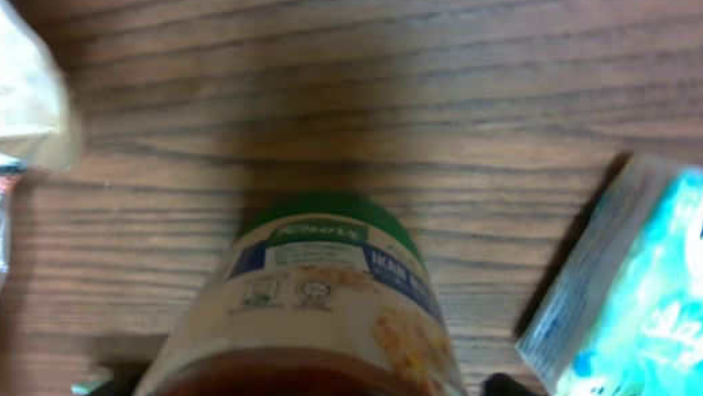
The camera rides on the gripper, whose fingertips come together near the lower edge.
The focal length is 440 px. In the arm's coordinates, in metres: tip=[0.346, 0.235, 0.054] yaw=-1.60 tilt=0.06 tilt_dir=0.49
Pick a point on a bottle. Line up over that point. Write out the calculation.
Bottle: pixel (301, 384)
Going straight down, the gripper lands at: (332, 269)
Gap right in the image ~ -0.003 m
Gap up in the image ~ 0.023 m, ignoring height (the point only appears below the landing spot because of the viewpoint)
Image right, in the arm's axes = (cos(yaw), sin(yaw)) = (cos(-1.60), sin(-1.60)) = (-0.029, -1.000)
Image up, in the arm's axes = (-sin(yaw), cos(yaw)) = (1.000, -0.029)
Move = gap right * image right + gap up * image up = -0.003 * (-0.029, -1.000) + 0.023 * (1.000, -0.029) = (0.023, 0.002) m
Goal = tip + move = (0.346, 0.235) + (0.023, 0.002) = (0.369, 0.237) m
Length of the move = sqrt(0.023**2 + 0.002**2) = 0.023 m
Lined up already (within 0.02 m)? 0.023 >= 0.02, so no
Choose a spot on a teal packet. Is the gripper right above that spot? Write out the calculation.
Teal packet: pixel (645, 331)
Going straight down, the gripper lands at: (332, 269)
Gap right in the image ~ 0.088 m
Gap up in the image ~ -0.002 m
Image right, in the arm's axes = (cos(yaw), sin(yaw)) = (cos(-1.60), sin(-1.60)) = (-0.029, -1.000)
Image up, in the arm's axes = (-sin(yaw), cos(yaw)) = (1.000, -0.029)
Move = gap right * image right + gap up * image up = 0.088 * (-0.029, -1.000) + (-0.002) * (1.000, -0.029) = (-0.005, -0.088) m
Goal = tip + move = (0.346, 0.235) + (-0.005, -0.088) = (0.341, 0.147) m
Length of the move = sqrt((-0.005)**2 + (-0.088)**2) = 0.088 m
Lined up (within 0.02 m)? 0.088 >= 0.02, so no
